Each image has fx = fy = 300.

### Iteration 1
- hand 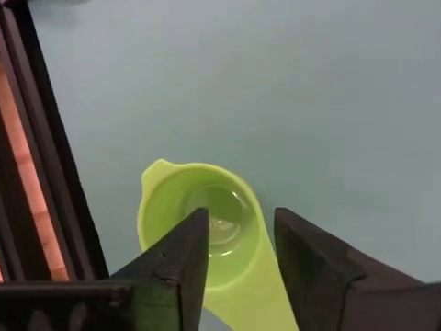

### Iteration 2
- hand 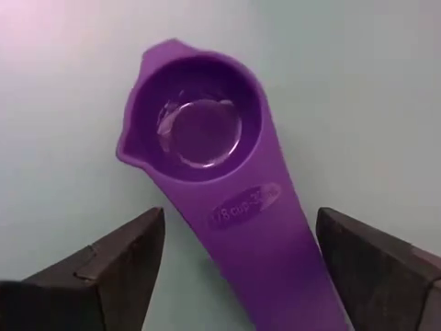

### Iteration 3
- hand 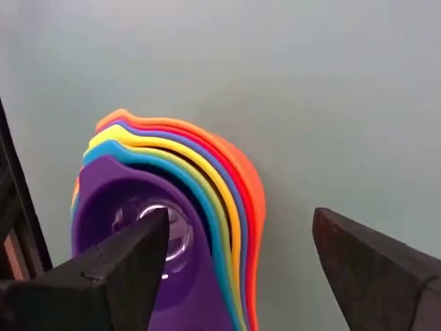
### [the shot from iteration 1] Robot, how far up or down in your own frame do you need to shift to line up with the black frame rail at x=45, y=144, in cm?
About 0.3 cm up.


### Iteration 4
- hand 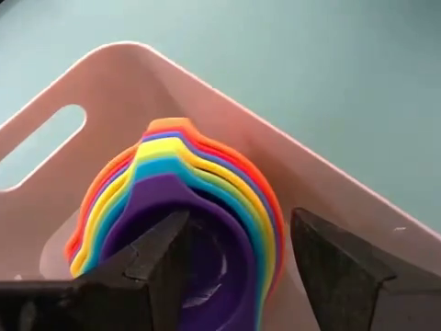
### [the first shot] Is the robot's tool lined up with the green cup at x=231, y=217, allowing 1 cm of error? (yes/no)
no

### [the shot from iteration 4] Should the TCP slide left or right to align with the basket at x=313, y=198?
Should be right.

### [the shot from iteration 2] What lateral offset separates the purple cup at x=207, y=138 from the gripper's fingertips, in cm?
Roughly 1.3 cm left for the purple cup at x=207, y=138.

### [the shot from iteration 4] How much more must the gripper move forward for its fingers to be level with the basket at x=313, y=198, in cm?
About 2.7 cm, forward only.

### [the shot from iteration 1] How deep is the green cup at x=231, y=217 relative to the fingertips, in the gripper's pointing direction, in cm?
Estimated 5.4 cm.

